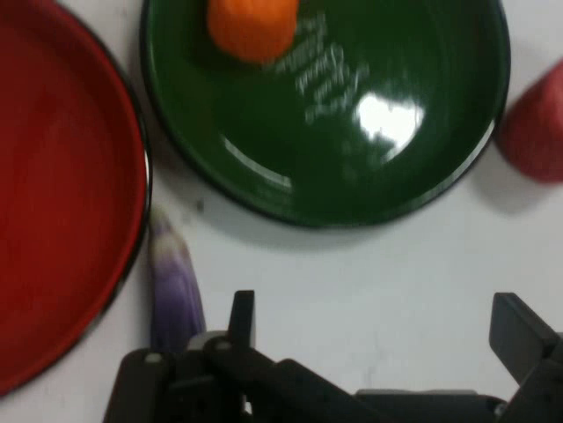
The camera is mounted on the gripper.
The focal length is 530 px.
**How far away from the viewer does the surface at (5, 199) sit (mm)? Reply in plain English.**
The camera is separated from the surface at (5, 199) by 322 millimetres.

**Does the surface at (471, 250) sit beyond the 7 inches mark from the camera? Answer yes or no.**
yes

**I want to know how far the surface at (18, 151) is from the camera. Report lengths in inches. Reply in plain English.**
The surface at (18, 151) lies at roughly 12.8 inches from the camera.

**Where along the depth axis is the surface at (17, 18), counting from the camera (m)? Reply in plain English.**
The surface at (17, 18) lies at roughly 0.304 metres from the camera.

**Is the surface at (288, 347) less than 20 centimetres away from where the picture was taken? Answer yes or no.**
no

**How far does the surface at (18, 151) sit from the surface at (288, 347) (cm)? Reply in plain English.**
The surface at (18, 151) lies at a distance from the surface at (288, 347) of about 20.2 centimetres.

